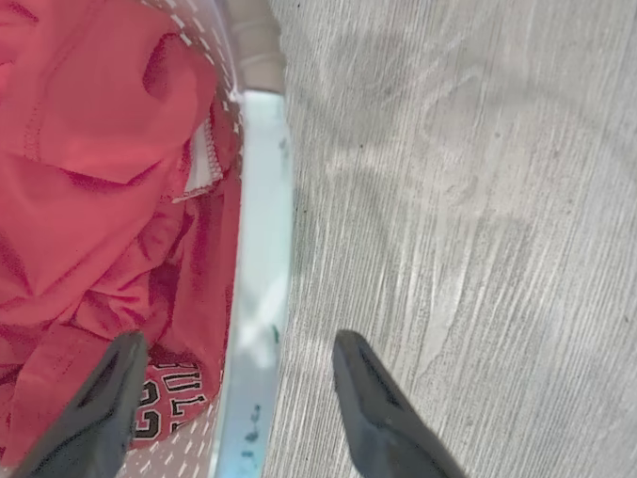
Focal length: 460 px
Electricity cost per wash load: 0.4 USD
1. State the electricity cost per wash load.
0.4 USD
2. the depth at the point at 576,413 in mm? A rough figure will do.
~304 mm
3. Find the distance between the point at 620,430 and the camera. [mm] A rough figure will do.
~307 mm
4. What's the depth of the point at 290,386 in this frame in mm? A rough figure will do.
~286 mm
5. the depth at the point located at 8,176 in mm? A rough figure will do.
~169 mm
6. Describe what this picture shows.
A gripper's two dark fingers straddle the pale rim of a basket holding crumpled red fabric, beside a grey wood-grain surface.
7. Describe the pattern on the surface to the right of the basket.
It has a grey, streaky wood-grain pattern.
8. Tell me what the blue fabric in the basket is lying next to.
The fabric in the basket is red, not blue, and it lies against the basket's pale rim.
